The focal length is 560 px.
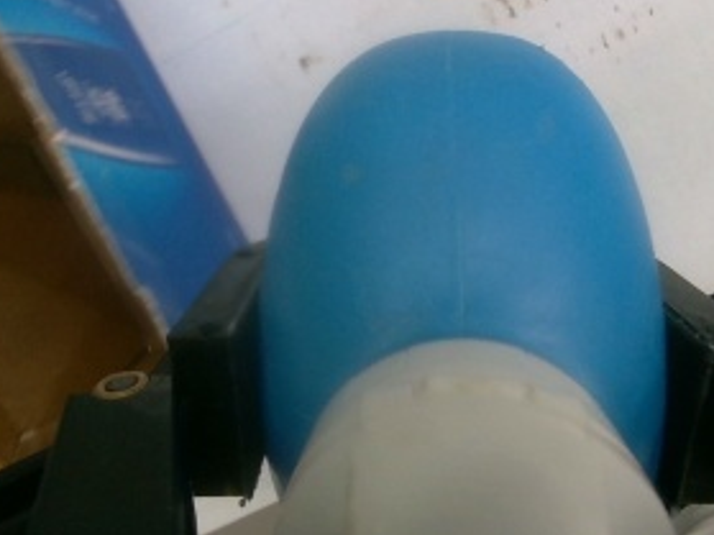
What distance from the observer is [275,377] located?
81mm

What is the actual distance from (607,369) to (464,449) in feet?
0.099

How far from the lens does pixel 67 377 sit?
0.967 ft

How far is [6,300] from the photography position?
0.911 ft

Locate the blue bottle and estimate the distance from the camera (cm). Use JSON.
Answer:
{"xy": [461, 234], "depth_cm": 7.2}

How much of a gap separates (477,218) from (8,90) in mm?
269

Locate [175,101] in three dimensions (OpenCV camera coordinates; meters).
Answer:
(-0.113, -0.104, 0.350)

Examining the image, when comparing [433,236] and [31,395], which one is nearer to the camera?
[433,236]

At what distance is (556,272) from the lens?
0.072 m

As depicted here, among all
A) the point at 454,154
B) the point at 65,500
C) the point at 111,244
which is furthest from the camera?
the point at 111,244

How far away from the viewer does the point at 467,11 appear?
33.3 centimetres

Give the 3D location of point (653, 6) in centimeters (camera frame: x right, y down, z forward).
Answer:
(18.3, -16.0, 32.9)

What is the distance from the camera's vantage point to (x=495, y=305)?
0.228ft

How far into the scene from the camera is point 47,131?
0.670 ft

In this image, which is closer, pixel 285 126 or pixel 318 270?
pixel 318 270

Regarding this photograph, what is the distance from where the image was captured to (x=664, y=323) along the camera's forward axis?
0.080 meters

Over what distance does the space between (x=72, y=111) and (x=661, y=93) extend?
1.084 ft

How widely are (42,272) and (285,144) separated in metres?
0.157
